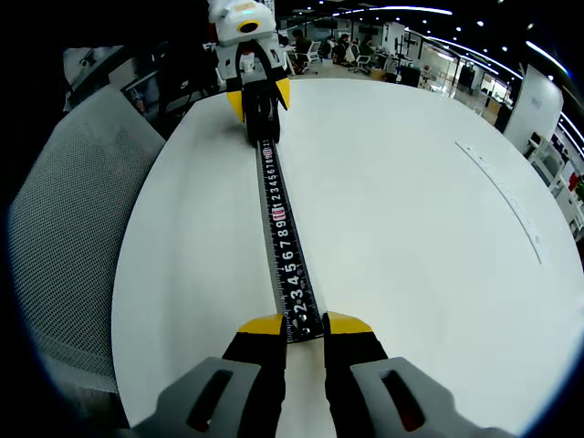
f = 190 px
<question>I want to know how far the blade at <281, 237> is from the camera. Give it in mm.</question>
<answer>152</answer>
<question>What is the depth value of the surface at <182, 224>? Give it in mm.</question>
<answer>179</answer>
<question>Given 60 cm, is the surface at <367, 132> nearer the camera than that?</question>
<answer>yes</answer>
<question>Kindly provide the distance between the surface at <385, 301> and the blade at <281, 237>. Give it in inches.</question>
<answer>3.8</answer>
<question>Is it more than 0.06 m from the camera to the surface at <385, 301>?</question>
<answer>yes</answer>
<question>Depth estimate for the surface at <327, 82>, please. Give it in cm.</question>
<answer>47.6</answer>
